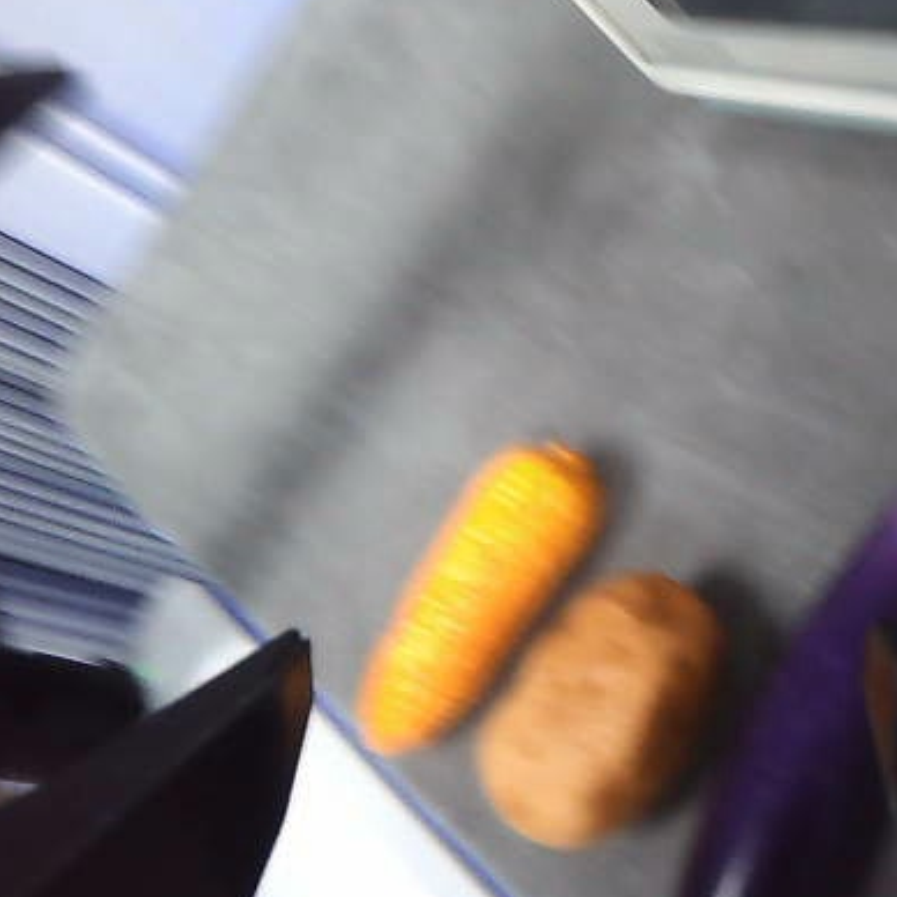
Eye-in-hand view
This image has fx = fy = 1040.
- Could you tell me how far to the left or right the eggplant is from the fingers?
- Right 5.6 centimetres.
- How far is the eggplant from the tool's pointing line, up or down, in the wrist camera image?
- Down 13.9 centimetres.
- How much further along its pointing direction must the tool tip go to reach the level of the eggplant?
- 12.6 centimetres.
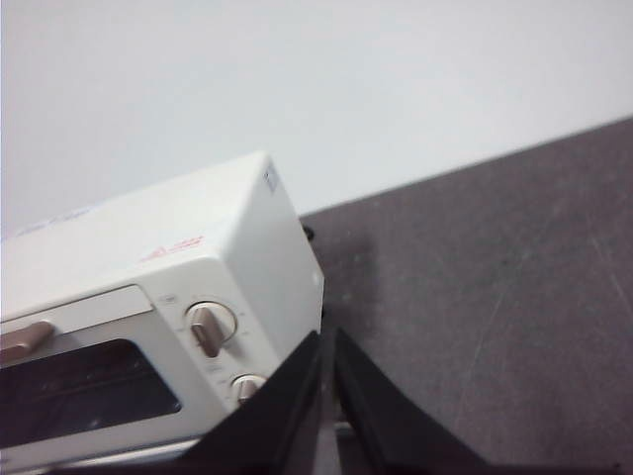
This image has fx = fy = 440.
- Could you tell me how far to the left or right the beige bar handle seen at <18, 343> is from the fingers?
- Left 20.6 centimetres.
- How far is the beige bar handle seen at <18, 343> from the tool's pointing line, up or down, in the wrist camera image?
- Down 10.4 centimetres.
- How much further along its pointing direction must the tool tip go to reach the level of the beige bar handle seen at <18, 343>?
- 15.0 centimetres.
